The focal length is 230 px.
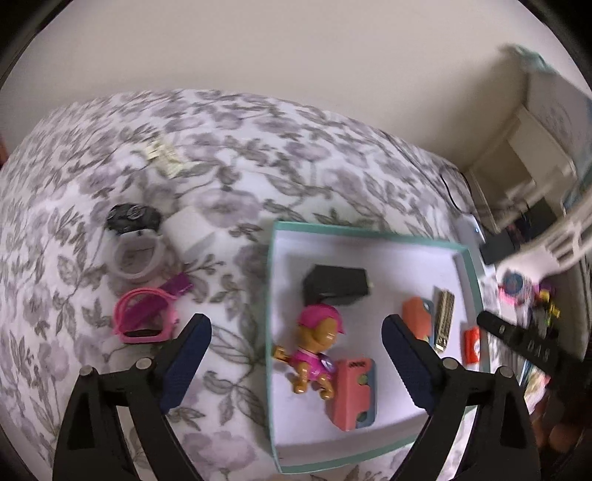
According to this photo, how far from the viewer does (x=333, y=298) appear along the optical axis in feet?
0.616

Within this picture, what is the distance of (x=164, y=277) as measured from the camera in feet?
0.650

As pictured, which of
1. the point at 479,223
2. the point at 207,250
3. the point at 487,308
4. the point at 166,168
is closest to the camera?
the point at 207,250

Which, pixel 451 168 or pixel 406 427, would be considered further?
pixel 451 168

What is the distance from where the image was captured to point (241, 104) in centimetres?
34.7

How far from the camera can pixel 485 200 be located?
41.8 cm

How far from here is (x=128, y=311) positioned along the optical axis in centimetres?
16.7

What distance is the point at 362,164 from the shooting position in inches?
13.20

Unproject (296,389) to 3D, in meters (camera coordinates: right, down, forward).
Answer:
(0.001, 0.107, 0.157)

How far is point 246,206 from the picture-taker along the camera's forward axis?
9.94 inches

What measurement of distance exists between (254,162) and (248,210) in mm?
79

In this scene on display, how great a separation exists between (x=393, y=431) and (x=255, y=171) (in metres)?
0.354

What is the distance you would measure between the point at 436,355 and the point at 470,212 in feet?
1.528

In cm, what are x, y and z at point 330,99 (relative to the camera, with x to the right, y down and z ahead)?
(7.4, -32.2, 39.0)

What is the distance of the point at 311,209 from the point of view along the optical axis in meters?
0.271

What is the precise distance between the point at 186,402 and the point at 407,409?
22.8 cm

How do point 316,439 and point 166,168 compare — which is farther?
point 166,168

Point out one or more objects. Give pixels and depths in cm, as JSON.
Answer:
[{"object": "gold patterned bar", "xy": [444, 318], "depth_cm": 22.8}, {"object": "pink case", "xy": [352, 392], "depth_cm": 16.8}, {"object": "black charger", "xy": [336, 289], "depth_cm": 18.7}, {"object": "white watch", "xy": [136, 255], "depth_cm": 19.9}, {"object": "white cube charger", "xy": [188, 232], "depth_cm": 19.7}, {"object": "teal-edged white tray", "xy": [269, 296], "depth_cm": 18.7}]
